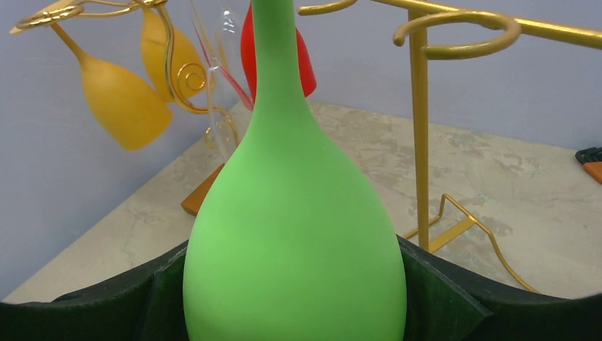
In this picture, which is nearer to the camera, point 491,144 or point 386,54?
point 491,144

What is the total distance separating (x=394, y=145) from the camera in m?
0.56

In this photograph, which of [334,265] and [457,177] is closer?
[334,265]

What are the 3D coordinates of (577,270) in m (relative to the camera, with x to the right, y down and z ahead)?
(0.300, 0.109, 0.347)

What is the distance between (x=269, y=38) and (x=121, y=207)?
0.63 m

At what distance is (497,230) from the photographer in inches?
15.80

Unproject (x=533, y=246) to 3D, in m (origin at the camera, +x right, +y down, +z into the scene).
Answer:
(0.275, 0.090, 0.376)

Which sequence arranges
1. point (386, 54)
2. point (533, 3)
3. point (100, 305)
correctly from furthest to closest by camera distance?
point (386, 54) > point (533, 3) > point (100, 305)

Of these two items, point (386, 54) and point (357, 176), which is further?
point (386, 54)

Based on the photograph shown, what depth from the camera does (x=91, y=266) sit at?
0.51 meters

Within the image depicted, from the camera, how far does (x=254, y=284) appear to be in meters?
0.07

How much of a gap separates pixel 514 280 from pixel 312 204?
381mm

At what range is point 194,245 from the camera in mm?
85

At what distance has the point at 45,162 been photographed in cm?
52.3

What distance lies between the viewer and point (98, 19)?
0.53m

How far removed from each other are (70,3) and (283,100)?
0.38 m

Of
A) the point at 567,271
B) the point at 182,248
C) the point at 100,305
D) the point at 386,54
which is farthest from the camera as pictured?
the point at 386,54

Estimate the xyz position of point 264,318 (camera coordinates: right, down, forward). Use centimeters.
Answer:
(-0.8, 3.3, 7.2)

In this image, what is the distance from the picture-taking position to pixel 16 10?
0.45 metres

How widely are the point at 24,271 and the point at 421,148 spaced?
648 mm

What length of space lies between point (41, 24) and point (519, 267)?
56.5cm

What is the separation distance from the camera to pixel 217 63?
11.58 inches

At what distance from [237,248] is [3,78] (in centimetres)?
58.4
